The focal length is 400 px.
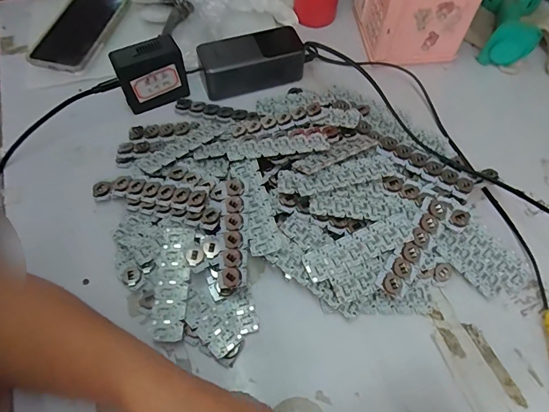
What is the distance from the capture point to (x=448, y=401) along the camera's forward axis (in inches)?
13.80

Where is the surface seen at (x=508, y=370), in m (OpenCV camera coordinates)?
(0.215, 0.151, 0.363)

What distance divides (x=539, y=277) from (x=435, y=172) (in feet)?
0.487

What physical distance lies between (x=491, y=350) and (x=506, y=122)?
293 mm

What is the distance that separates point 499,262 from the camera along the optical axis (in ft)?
1.331

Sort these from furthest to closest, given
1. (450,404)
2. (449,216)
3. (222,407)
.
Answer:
(449,216) > (450,404) > (222,407)

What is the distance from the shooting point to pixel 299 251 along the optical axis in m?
0.385

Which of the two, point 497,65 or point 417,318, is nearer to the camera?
point 417,318

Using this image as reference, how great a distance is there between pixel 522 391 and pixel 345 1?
580 mm

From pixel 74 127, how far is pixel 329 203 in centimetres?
32.8

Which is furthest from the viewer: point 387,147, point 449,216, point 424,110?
point 424,110

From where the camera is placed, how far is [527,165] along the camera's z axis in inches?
18.98

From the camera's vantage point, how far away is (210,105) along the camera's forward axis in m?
0.505

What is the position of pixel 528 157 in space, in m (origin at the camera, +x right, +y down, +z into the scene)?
(0.307, -0.058, 0.487)

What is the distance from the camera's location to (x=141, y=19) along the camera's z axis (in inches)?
22.58

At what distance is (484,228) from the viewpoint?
0.418 metres

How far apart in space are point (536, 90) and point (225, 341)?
52.2cm

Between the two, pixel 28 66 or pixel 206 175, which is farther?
pixel 28 66

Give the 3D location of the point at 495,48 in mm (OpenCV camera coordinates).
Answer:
(298, -212, 547)

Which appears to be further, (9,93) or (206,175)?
(9,93)

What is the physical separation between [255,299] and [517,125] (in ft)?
1.314

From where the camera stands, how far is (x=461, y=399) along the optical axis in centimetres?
35.0

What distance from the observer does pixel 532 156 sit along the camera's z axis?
48.8cm
